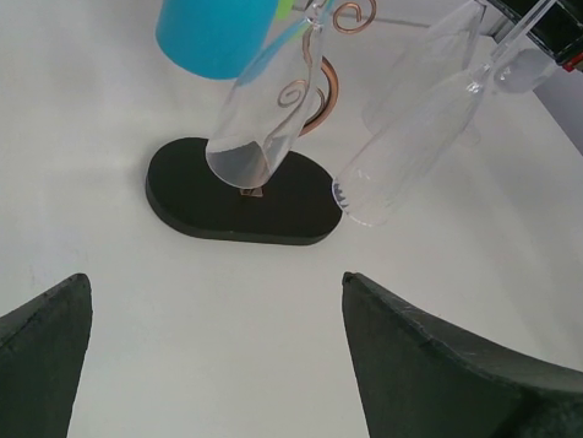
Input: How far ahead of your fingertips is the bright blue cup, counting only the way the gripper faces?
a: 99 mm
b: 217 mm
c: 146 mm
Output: b
